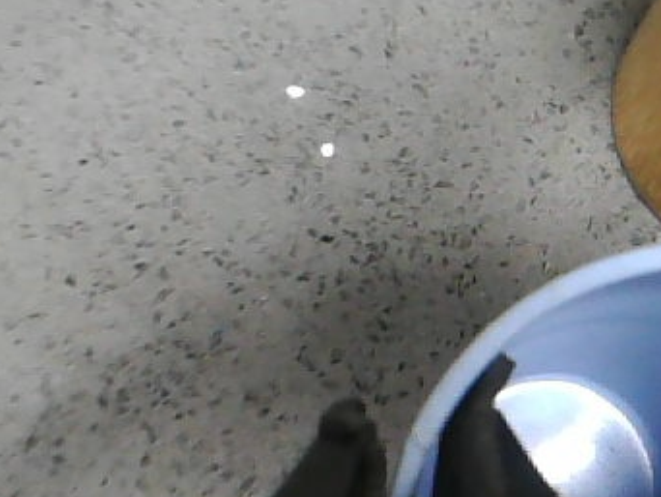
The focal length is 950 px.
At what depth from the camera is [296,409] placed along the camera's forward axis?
0.225 meters

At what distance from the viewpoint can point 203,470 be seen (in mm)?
222

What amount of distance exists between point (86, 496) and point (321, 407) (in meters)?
0.056

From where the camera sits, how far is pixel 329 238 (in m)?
0.235

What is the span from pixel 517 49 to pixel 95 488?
15.0 cm

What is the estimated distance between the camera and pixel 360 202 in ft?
0.778

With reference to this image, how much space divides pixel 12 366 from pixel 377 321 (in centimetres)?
8.5

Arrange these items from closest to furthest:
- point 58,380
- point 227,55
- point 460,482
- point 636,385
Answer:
1. point 460,482
2. point 636,385
3. point 58,380
4. point 227,55

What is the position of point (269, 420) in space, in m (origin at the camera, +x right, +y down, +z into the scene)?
(-0.014, 0.040, 0.224)

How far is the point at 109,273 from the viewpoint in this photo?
23.4cm

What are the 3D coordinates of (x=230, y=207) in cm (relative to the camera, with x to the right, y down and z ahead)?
(-2.4, -1.0, 23.8)

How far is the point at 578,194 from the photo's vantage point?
0.236 meters

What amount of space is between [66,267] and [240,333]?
44 mm

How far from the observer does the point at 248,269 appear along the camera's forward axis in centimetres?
23.4

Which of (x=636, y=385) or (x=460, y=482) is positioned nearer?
(x=460, y=482)

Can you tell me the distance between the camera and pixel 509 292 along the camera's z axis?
0.756ft

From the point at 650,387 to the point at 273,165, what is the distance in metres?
0.111

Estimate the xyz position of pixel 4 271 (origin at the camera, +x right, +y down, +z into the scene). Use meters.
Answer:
(-0.077, 0.006, 0.235)

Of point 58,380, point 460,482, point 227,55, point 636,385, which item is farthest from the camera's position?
point 227,55

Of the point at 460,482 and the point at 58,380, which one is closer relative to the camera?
the point at 460,482

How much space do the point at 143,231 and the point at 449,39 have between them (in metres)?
0.092

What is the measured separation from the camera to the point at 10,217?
0.238m

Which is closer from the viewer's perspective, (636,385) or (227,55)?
(636,385)
